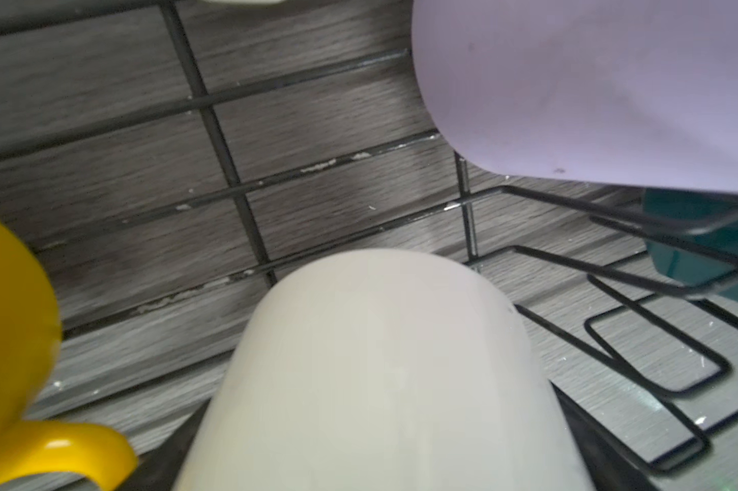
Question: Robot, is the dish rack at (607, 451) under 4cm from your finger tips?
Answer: No.

